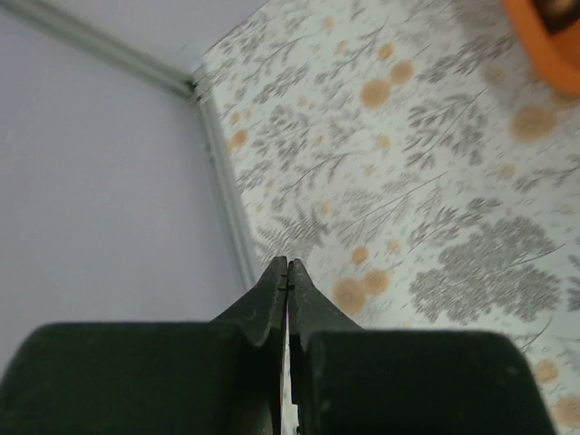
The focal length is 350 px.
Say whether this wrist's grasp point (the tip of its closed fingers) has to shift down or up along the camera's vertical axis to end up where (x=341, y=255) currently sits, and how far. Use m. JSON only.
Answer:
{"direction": "down", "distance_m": 0.025}

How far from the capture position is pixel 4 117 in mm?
381

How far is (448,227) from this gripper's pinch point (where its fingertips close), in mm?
308

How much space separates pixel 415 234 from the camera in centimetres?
41.7

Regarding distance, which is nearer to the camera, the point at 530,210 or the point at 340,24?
the point at 530,210

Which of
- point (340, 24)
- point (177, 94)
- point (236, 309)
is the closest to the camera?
point (236, 309)

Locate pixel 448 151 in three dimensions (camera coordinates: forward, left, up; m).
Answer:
(0.406, -0.181, 0.080)

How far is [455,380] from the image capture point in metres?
0.031

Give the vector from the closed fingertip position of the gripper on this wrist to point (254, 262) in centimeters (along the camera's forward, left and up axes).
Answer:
(39.3, 5.5, -4.4)

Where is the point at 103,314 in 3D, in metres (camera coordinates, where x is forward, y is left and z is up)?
(0.392, 0.210, -0.104)

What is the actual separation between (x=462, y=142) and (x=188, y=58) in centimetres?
49.0

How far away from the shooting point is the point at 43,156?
403 millimetres

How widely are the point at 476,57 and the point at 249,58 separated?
33.8 centimetres

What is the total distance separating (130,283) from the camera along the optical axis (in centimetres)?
43.3

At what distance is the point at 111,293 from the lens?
1.339 ft

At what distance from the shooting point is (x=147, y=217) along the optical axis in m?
0.494

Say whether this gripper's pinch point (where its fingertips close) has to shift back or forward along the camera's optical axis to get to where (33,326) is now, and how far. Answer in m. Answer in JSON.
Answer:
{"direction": "forward", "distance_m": 0.182}

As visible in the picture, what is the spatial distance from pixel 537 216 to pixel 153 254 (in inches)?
18.05

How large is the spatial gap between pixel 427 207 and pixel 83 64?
1.668ft

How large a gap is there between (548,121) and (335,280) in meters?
0.293

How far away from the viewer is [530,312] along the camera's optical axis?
1.157 ft

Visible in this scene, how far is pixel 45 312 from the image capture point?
0.345 meters

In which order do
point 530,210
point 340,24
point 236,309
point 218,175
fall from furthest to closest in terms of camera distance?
1. point 218,175
2. point 340,24
3. point 530,210
4. point 236,309

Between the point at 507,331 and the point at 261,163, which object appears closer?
the point at 507,331

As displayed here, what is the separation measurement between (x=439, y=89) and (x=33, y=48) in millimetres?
506

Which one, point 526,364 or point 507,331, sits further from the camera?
point 507,331

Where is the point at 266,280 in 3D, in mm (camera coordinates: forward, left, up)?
(113, 8, -19)
